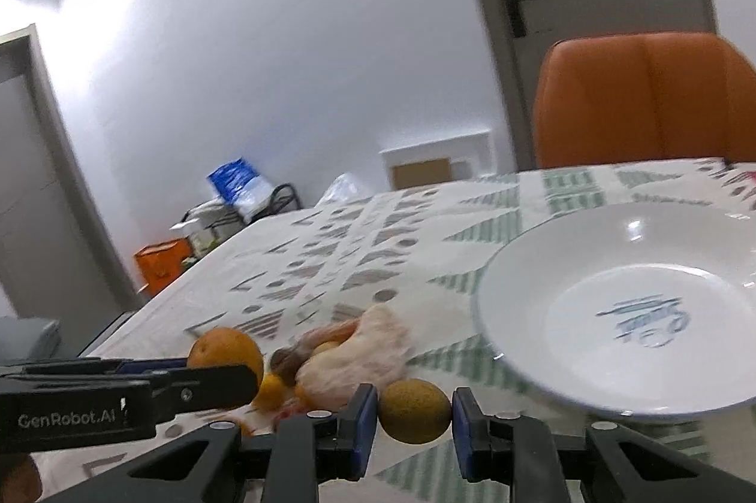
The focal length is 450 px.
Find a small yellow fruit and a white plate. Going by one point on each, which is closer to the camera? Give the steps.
Small yellow fruit: pixel (412, 407), depth ≈ 12.7 cm
White plate: pixel (629, 310), depth ≈ 25.1 cm
Compare the depths: 12.7 < 25.1
Closer: small yellow fruit
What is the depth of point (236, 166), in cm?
190.0
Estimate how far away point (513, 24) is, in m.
1.38
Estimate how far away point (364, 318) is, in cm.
28.6
